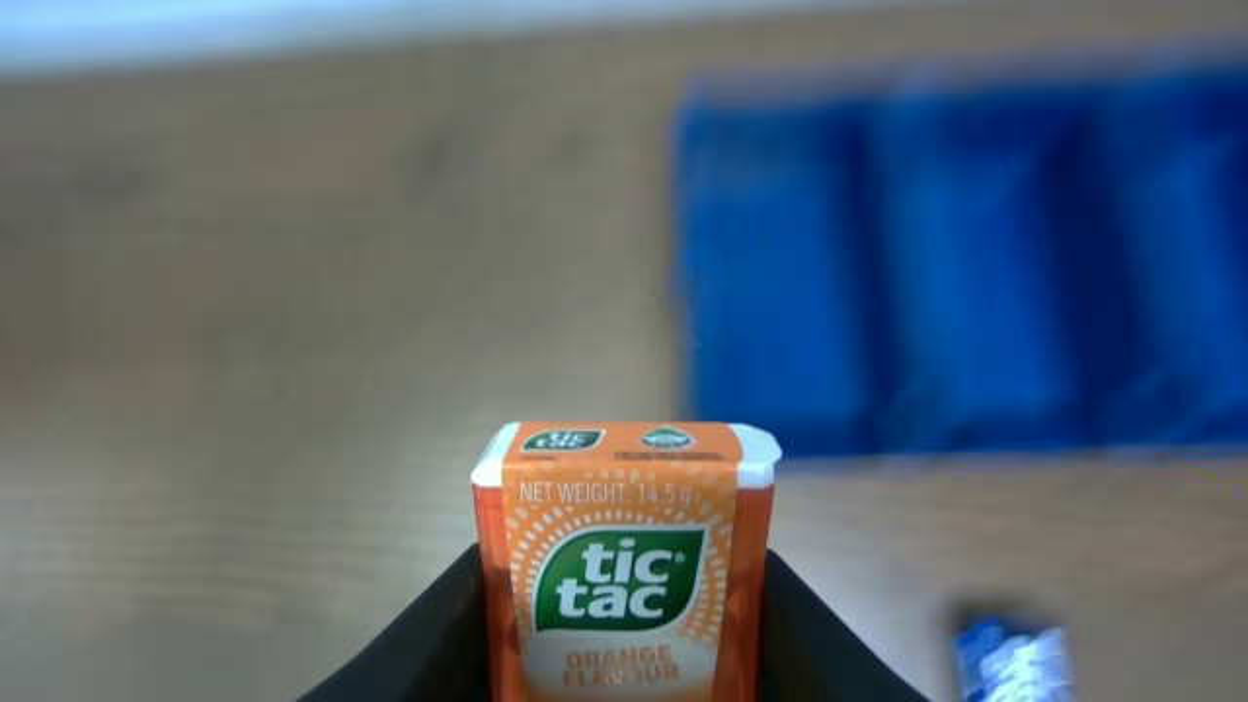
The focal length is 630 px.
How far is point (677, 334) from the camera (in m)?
0.348
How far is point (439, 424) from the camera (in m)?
0.347
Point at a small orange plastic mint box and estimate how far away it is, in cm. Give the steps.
Position in the image: (621, 504)
Opposite edges: (484, 561), (763, 561)
Size in pixels = 763 - 484 = 279 px
Actual size ~ 3.5 cm
Distance = focal length * actual size / size in pixels = 630 * 3.5 / 279 = 7.9 cm
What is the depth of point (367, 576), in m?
0.332
